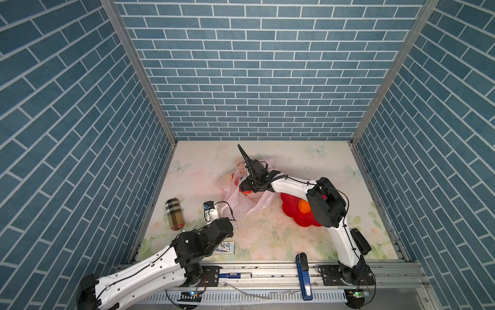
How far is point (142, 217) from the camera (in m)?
0.945
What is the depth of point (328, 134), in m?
1.230
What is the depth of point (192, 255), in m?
0.525
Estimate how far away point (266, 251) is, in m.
0.817
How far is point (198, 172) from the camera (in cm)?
107.5
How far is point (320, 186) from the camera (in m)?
0.612
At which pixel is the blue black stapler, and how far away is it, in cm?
(302, 256), 75.8 cm
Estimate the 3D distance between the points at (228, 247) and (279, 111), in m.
0.745
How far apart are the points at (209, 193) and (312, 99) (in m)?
0.754
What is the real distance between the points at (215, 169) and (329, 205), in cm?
69.1
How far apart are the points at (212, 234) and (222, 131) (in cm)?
76.7
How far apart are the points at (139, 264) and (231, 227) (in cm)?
25.7
